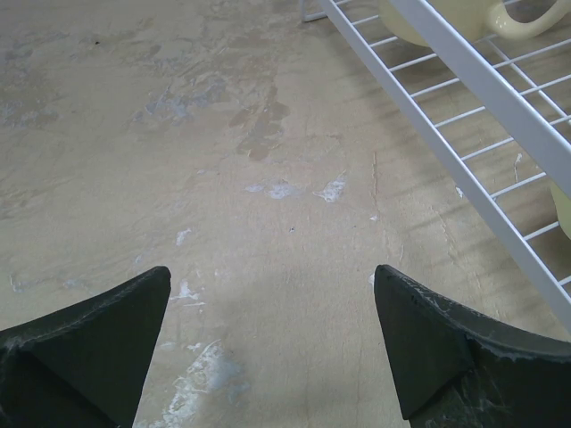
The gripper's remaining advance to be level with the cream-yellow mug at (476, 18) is 15.8 cm.
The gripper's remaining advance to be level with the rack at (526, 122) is 3.2 cm.
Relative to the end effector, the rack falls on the right.
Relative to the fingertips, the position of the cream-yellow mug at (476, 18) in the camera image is higher.
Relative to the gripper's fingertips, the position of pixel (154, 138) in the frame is higher.
